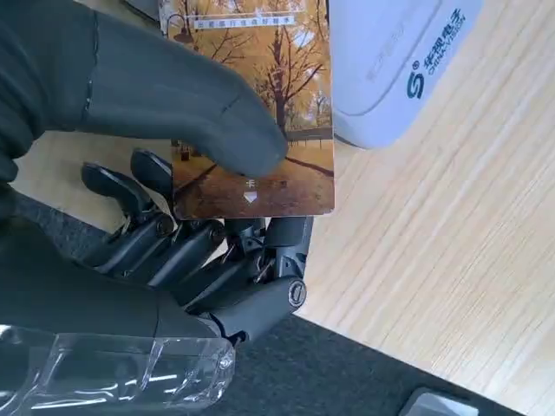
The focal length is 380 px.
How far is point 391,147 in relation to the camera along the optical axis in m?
0.190

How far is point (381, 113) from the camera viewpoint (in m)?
0.158

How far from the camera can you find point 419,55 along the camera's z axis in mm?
152

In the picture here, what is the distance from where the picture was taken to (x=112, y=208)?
0.645 feet

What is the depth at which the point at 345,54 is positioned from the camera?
0.147 meters

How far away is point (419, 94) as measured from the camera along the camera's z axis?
158mm

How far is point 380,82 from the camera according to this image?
0.502 feet

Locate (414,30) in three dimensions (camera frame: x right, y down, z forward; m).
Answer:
(0.054, -0.070, 0.148)

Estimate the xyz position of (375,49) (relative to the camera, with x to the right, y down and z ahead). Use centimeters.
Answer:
(3.8, -6.2, 14.8)

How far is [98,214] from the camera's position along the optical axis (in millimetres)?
197
